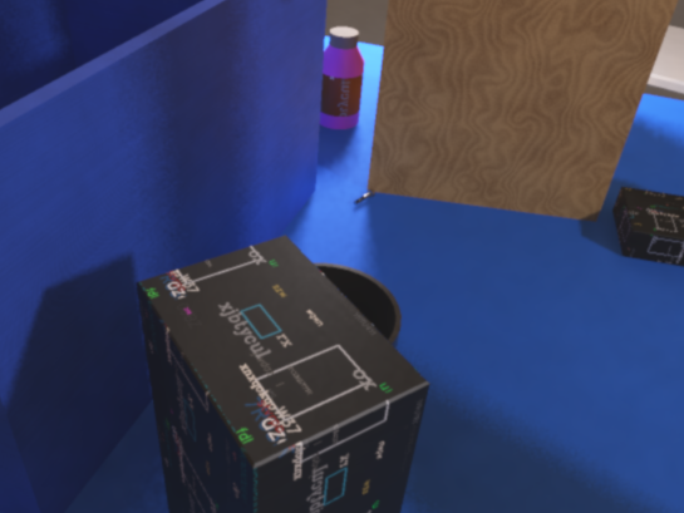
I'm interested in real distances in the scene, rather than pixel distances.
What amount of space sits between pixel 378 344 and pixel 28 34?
0.496 m

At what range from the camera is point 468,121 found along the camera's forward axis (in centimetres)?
58.9

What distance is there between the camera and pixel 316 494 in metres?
0.221

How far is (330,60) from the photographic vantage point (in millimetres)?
702

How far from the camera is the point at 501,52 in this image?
550mm

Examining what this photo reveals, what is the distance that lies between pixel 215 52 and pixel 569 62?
1.000 ft

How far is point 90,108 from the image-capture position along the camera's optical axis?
29.1cm

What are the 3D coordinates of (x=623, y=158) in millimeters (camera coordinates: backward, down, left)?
(-734, -104, -300)

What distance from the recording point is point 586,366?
480mm

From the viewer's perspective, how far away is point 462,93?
1.885 feet

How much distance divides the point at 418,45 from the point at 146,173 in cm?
29.5

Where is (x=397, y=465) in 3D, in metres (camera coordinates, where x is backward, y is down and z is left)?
(-0.243, 0.075, -0.020)

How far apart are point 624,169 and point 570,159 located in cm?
15.0

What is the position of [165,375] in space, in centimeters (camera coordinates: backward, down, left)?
(-25.5, 4.6, 6.8)

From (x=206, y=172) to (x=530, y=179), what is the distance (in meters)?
0.323

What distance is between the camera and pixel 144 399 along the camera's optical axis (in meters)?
0.416

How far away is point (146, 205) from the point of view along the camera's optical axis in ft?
1.167
